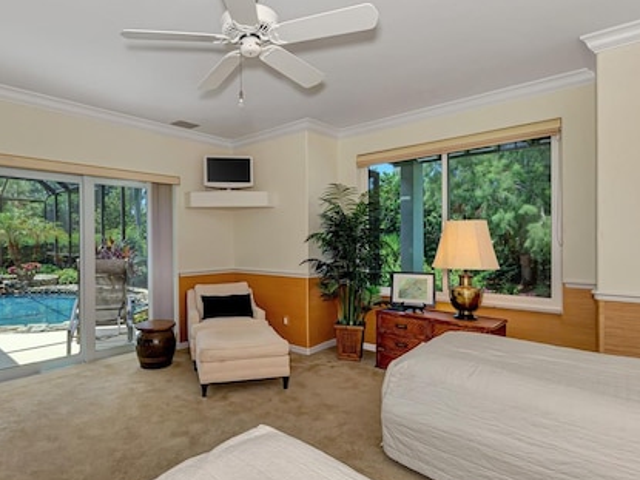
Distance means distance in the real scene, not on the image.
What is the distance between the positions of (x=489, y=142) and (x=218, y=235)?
3155mm

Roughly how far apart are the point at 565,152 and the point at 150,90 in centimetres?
353

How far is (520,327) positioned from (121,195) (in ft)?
13.8

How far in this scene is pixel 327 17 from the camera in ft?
5.74

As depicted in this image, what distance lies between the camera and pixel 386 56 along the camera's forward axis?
286 cm

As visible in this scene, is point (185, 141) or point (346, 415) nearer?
point (346, 415)

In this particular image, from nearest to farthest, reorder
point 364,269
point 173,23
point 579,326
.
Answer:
1. point 173,23
2. point 579,326
3. point 364,269

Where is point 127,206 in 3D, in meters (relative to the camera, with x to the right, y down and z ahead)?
(-2.25, -0.39, 4.15)

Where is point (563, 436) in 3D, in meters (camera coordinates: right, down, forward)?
(1.00, 0.83, 1.83)

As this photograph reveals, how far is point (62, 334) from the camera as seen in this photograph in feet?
11.8

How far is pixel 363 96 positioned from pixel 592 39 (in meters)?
1.60

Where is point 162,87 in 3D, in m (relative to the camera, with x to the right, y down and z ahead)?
(-1.37, -1.31, 3.12)

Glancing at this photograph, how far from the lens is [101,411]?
2.73 meters

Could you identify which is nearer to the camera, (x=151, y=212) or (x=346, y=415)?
(x=346, y=415)

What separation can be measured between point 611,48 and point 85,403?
4492mm

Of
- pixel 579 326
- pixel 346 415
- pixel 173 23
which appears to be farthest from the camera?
pixel 579 326

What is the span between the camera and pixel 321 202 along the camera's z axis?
4543 millimetres

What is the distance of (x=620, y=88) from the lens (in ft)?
9.16

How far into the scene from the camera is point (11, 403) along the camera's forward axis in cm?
274

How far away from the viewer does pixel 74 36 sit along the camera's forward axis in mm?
2221

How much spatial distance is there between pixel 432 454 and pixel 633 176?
2106 millimetres

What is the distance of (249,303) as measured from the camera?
13.8ft

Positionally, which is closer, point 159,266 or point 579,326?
point 579,326
